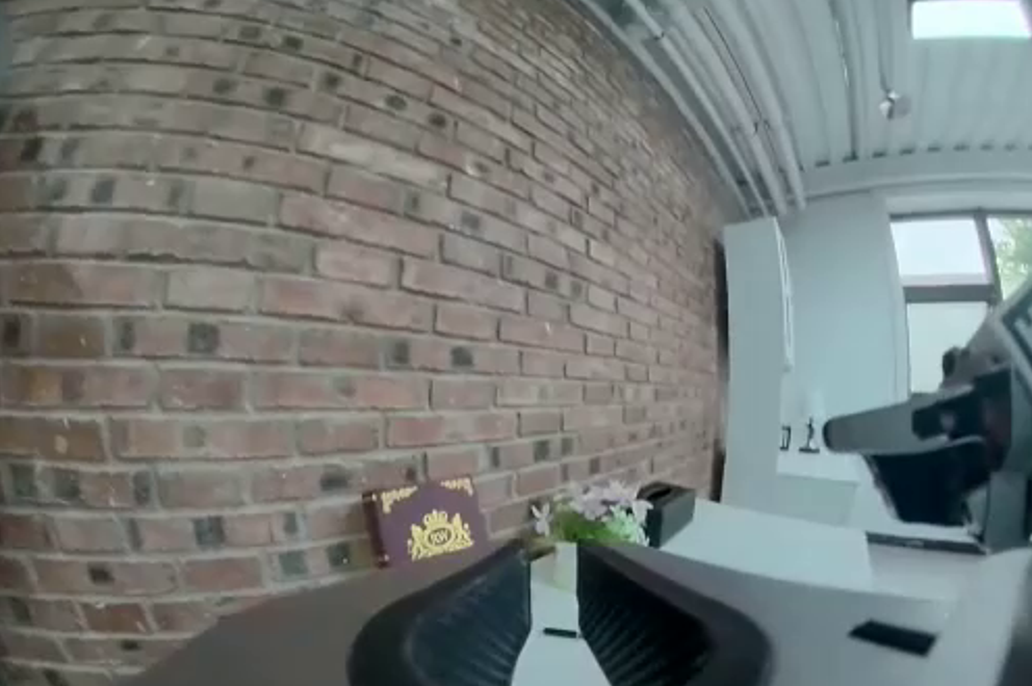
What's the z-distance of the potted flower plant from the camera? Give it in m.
About 0.514 m from the camera.
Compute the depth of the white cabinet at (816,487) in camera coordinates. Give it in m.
It's 1.042 m away.
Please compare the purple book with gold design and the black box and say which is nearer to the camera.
Looks like the purple book with gold design.
